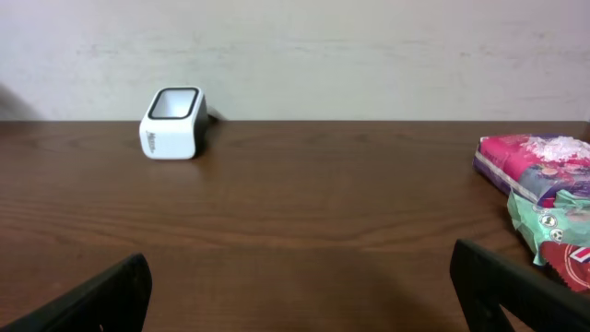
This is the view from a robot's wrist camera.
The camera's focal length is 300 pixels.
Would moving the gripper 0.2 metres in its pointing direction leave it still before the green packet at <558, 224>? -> No.
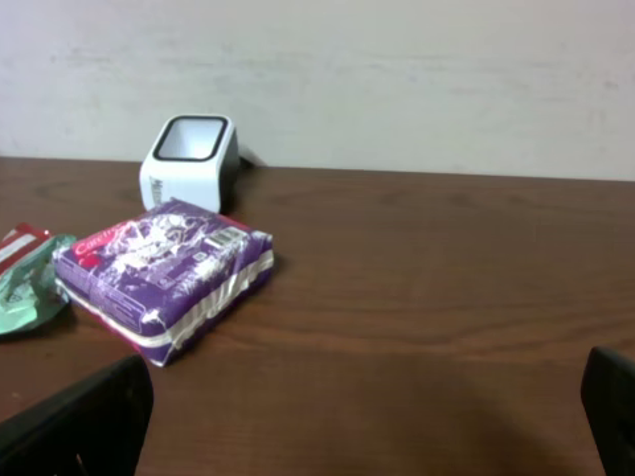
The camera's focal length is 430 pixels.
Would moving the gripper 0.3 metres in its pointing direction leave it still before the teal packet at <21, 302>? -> No.
